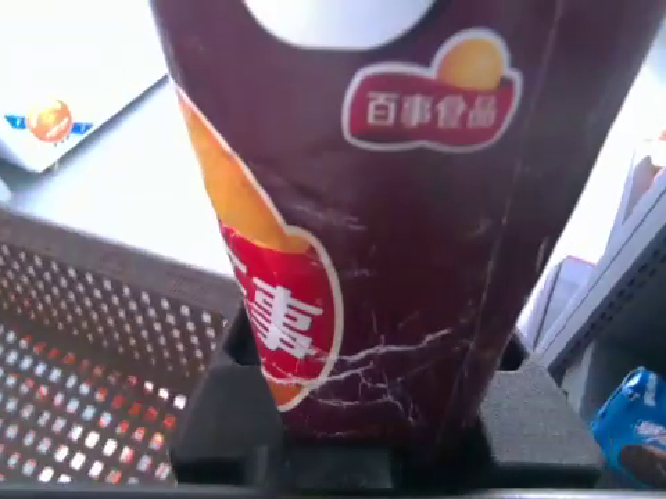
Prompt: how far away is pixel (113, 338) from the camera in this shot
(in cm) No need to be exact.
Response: 25 cm.

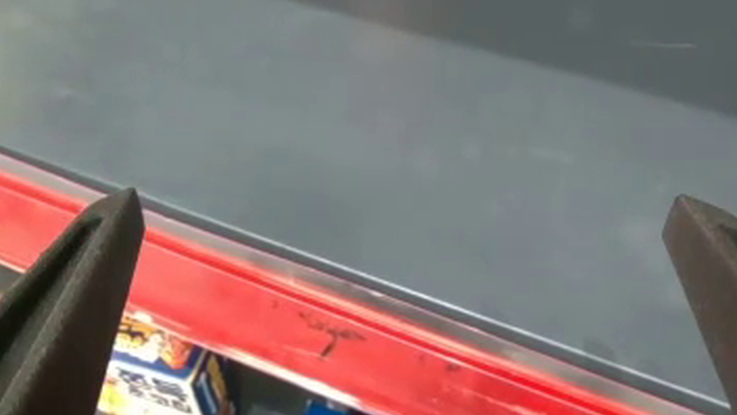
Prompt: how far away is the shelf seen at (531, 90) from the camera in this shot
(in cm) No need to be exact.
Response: 33 cm.

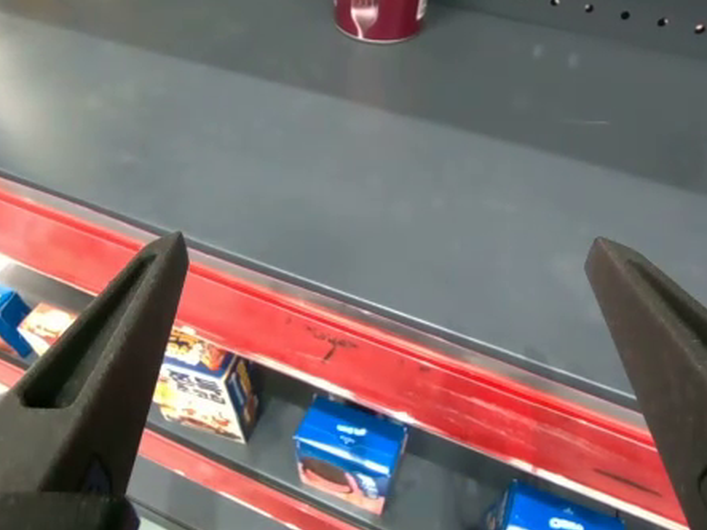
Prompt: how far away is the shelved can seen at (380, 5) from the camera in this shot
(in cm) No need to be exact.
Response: 39 cm.

